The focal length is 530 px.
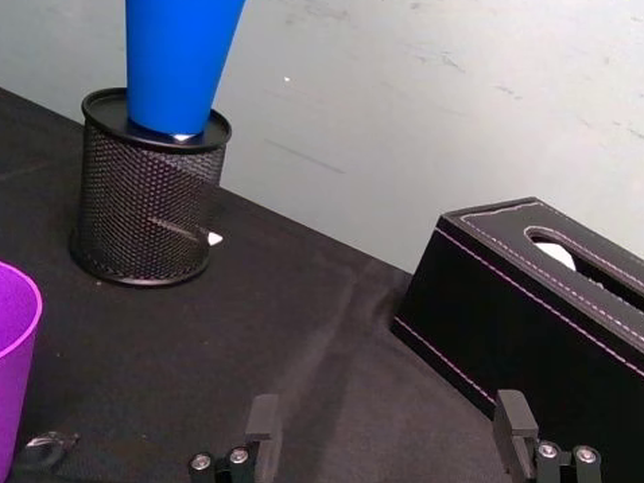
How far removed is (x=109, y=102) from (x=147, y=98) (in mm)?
39

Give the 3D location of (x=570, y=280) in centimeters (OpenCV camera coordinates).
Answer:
(13.9, 2.2, 28.9)

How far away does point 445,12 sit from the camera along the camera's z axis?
583mm

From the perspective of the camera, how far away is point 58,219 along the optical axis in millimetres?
364

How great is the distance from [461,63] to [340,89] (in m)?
0.153

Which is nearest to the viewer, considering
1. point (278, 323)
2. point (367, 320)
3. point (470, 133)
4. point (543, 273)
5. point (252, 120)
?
point (543, 273)

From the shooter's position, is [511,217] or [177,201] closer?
[177,201]

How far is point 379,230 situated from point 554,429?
0.455m

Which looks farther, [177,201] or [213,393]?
[177,201]

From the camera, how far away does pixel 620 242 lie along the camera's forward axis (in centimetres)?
60.0

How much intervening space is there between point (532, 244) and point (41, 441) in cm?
27.5

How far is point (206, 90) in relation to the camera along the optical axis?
11.52 inches

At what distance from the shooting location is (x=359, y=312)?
0.368 metres

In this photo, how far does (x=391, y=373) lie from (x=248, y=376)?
8.9 centimetres

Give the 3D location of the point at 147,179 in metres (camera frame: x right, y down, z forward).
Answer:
(-0.094, -0.033, 0.290)

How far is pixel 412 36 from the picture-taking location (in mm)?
606

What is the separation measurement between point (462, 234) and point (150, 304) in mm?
188

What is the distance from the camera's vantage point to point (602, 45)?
1.749 ft

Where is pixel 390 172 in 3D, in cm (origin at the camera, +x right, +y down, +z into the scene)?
(8.8, -8.9, 68.0)

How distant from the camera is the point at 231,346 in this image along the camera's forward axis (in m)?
0.307

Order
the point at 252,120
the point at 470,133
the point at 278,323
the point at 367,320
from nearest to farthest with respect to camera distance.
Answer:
the point at 278,323, the point at 367,320, the point at 470,133, the point at 252,120

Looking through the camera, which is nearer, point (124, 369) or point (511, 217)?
point (124, 369)

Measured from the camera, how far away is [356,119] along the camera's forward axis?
0.671 meters
